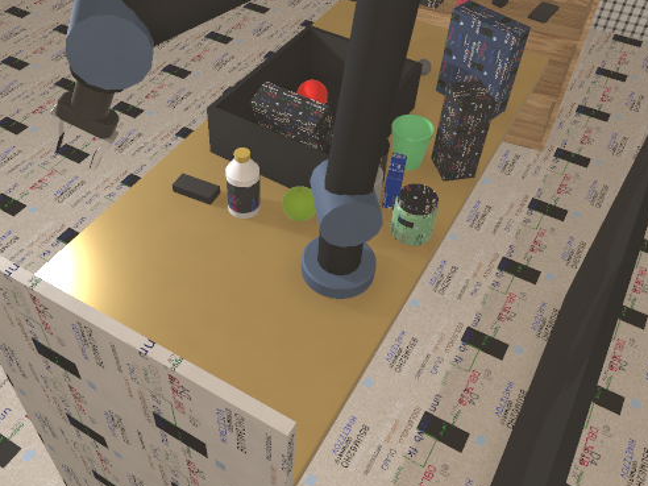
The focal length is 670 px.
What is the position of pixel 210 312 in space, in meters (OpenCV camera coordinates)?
(-0.200, 0.122, 1.169)

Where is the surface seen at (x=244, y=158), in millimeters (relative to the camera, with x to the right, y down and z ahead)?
(-148, -157, 1235)

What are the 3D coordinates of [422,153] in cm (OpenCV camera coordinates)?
(20.4, -18.7, 141.5)

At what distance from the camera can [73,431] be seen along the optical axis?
1271 millimetres

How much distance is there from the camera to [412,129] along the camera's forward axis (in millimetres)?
1448

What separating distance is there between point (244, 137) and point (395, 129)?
322 mm

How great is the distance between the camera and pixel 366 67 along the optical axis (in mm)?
888

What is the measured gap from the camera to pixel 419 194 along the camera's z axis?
4.127 ft

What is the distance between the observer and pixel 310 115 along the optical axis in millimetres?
1376

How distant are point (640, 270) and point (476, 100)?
1.38 m

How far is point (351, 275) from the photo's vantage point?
47.18 inches

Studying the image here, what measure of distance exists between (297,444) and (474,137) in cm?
70.2

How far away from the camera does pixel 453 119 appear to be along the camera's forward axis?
133.3cm

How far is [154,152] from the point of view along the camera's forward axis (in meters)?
2.66

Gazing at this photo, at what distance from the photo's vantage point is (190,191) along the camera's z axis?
1342mm
